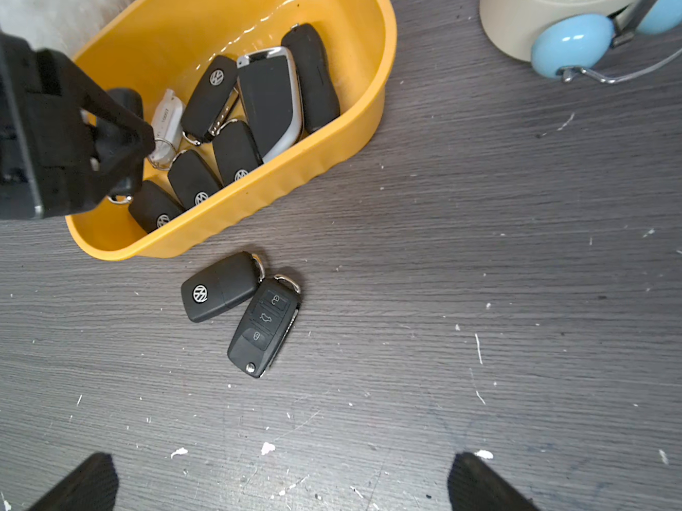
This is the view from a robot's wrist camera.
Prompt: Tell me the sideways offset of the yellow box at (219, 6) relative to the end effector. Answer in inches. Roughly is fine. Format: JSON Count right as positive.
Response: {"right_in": -2}

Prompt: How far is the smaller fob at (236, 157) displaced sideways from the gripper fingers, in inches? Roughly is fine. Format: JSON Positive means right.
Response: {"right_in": -2}

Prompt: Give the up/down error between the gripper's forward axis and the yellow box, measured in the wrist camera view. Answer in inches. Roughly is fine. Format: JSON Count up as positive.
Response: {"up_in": 5}

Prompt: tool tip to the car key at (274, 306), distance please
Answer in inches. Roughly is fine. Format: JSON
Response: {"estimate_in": 6}

